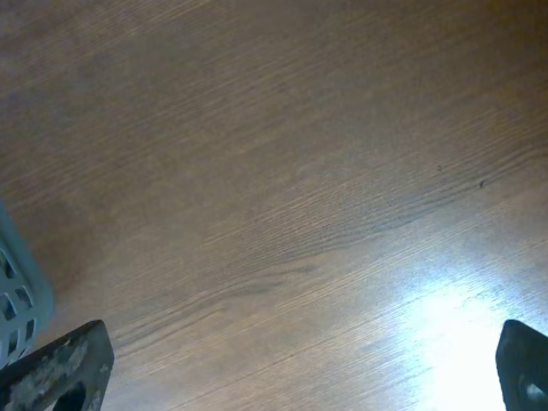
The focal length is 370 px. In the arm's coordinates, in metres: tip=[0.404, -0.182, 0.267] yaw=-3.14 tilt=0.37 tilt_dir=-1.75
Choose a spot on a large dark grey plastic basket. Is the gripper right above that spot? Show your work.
Large dark grey plastic basket: at (3, 312)
Going straight down, the gripper lands at: (289, 223)
Gap right in the image ≈ -0.223 m
Gap up in the image ≈ -0.063 m
Image right, in the arm's axes = (cos(yaw), sin(yaw)) = (cos(-3.14), sin(-3.14)) = (-1.000, -0.002)
Image up, in the arm's axes = (-sin(yaw), cos(yaw)) = (0.002, -1.000)
Move = gap right × image right + gap up × image up = -0.223 × (-1.000, -0.002) + (-0.063) × (0.002, -1.000) = (0.223, 0.063) m
Goal = tip + move = (0.404, -0.182) + (0.223, 0.063) = (0.627, -0.119) m
Length of the move = √(0.223² + 0.063²) = 0.232 m
Lined up (within 0.02 m)? 0.232 ≥ 0.02, so no
